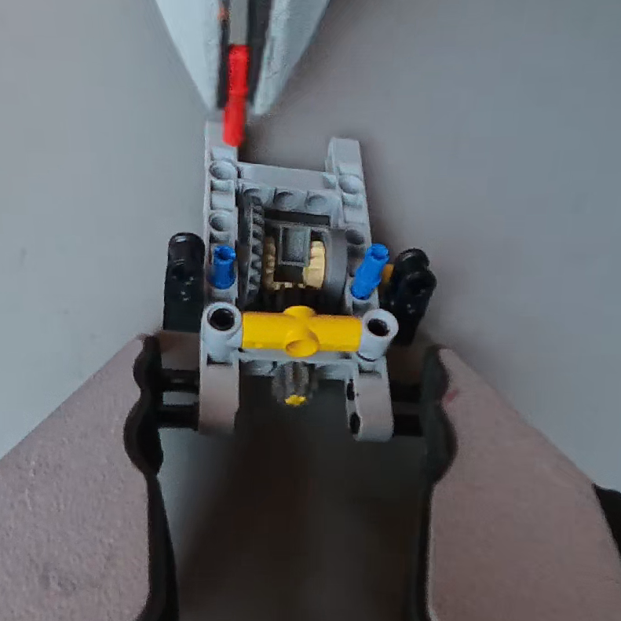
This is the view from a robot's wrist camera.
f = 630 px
**the depth at the spot at (53,128)? Tell me briefly.**
The camera sees the spot at (53,128) at a depth of 6.7 inches.

**3 inches — is the spot at (178,202) closer than that to the camera? Return a boolean.**
false

**11 inches: is the spot at (315,222) farther than that from the camera? Return a boolean.**
false

